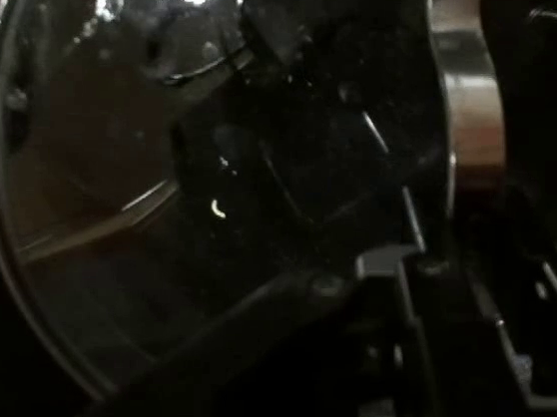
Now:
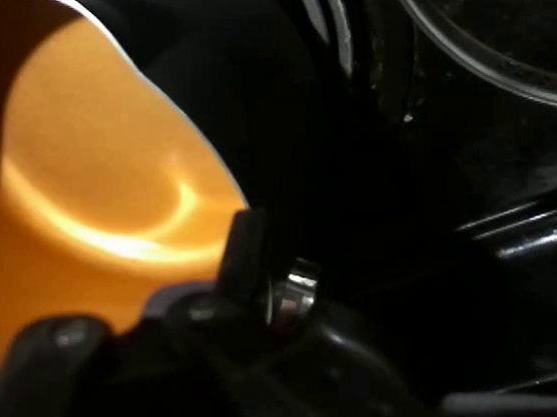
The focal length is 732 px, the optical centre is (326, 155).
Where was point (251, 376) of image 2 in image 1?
on the gripper
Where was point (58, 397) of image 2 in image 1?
on the gripper
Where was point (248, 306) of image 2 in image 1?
on the gripper
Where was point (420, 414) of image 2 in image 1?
on the gripper
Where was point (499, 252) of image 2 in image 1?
out of view
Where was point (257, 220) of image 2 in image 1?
on the gripper
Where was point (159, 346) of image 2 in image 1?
on the gripper
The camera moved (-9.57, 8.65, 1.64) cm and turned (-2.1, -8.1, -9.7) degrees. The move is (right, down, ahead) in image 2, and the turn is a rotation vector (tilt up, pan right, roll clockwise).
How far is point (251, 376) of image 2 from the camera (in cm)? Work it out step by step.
Same point in image 1: it moves with the camera, so can't triangulate
Estimated depth ≈ 9.4 cm
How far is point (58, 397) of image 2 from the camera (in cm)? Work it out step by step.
Same point in image 1: it moves with the camera, so can't triangulate
Estimated depth ≈ 9.4 cm
